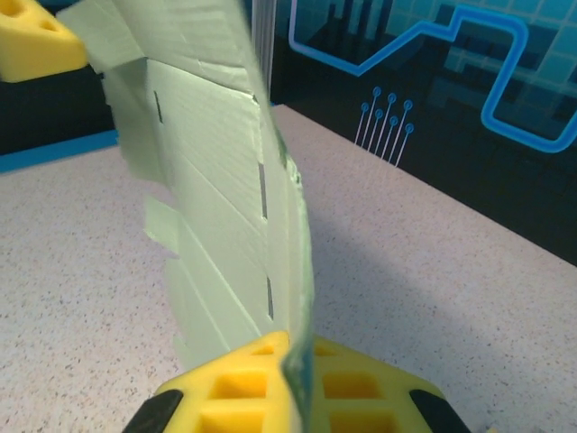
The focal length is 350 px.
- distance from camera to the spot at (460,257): 0.535 meters
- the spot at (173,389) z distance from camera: 0.064 meters
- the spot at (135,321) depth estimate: 0.398 meters
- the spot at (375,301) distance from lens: 0.454 meters
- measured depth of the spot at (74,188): 0.568 meters
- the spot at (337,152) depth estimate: 0.750 meters
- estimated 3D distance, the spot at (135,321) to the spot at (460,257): 0.459 meters
